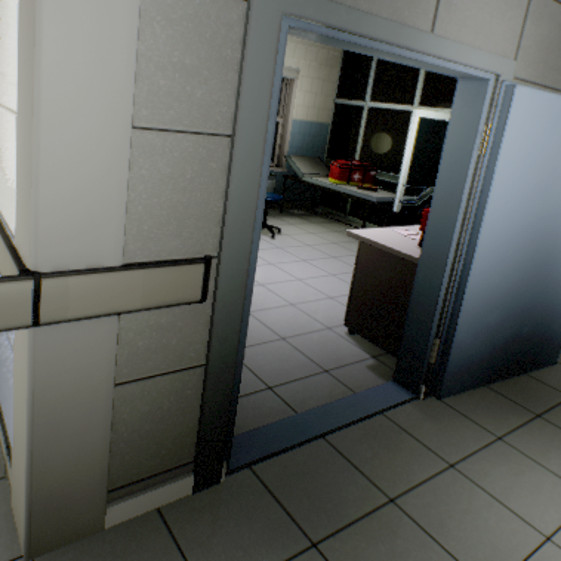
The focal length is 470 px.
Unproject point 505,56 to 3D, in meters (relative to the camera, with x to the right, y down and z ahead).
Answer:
(1.29, -1.30, 2.63)

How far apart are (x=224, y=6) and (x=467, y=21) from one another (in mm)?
1451

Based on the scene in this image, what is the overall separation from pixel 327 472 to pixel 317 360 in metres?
1.11

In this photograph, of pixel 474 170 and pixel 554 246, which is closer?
pixel 474 170

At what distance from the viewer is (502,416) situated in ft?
10.9

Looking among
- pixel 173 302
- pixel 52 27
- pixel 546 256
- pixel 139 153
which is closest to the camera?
pixel 52 27

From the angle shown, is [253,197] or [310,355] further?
[310,355]

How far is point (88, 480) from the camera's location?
191 cm

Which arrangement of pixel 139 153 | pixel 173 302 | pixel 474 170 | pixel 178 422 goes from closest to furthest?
pixel 139 153
pixel 173 302
pixel 178 422
pixel 474 170

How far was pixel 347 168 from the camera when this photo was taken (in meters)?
7.15

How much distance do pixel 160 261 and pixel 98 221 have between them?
11.9 inches

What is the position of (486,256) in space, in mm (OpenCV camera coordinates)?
(1279, -174, 3043)

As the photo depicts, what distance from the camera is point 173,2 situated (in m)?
1.43

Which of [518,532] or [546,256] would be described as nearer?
[518,532]

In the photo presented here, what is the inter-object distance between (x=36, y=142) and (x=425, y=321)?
8.43ft

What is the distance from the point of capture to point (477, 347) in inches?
132

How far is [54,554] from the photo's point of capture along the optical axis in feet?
6.31

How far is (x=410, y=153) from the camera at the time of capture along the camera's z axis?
20.5 ft

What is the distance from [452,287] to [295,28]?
196 cm

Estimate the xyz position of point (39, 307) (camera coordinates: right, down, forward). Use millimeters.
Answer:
(-775, 75, 1501)

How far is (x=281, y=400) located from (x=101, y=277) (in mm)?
1768

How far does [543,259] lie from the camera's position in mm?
3437

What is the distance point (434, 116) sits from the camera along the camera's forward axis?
20.4ft
